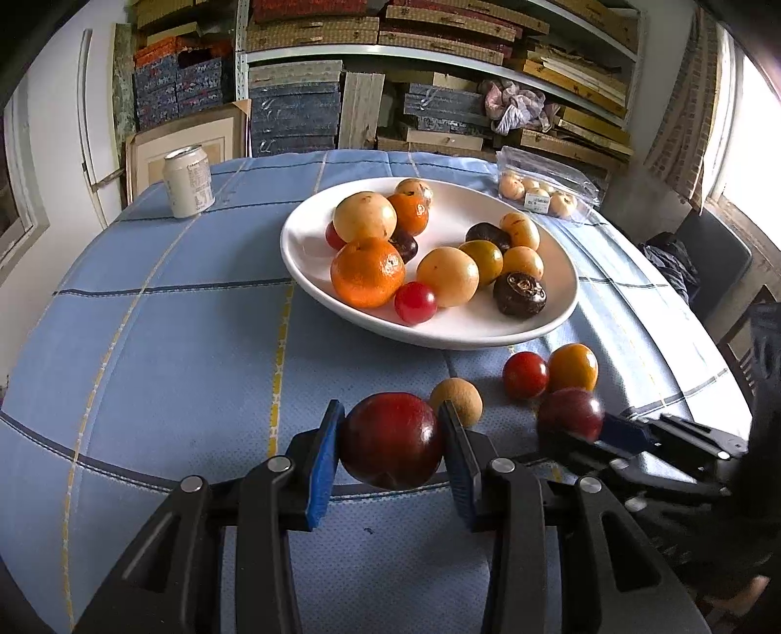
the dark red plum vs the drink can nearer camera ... the dark red plum
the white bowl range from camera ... 24.3 cm
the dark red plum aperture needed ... 3.6 cm
